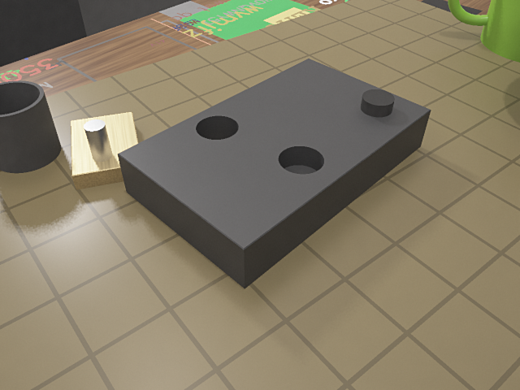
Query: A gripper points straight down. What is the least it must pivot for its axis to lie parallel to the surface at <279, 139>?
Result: 90 degrees
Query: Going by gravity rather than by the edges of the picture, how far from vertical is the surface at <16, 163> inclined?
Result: 1 degree
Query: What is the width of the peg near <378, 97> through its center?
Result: 21 millimetres
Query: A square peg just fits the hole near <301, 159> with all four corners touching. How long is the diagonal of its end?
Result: 27 millimetres
